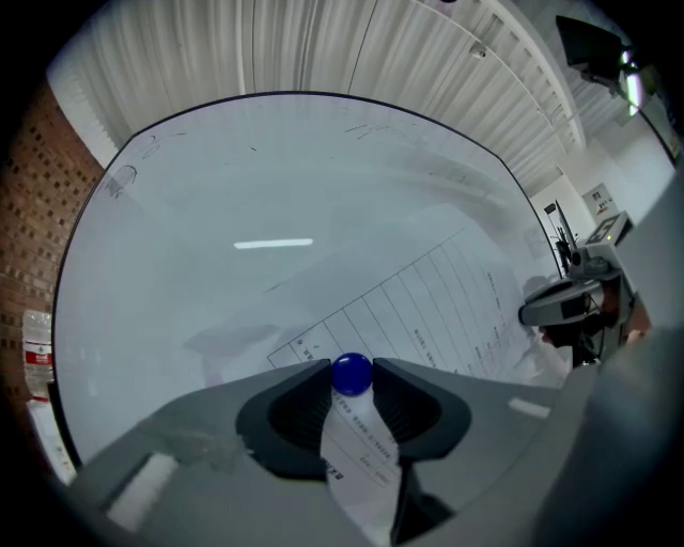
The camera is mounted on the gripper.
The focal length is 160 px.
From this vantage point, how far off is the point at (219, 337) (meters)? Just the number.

0.089

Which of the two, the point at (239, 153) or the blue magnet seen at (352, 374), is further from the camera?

point at (239, 153)

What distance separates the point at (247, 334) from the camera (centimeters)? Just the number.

9.5

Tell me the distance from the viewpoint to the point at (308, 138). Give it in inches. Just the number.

6.1

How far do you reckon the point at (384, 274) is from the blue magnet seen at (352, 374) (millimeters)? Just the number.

79

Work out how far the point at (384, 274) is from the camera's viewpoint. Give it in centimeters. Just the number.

12.9

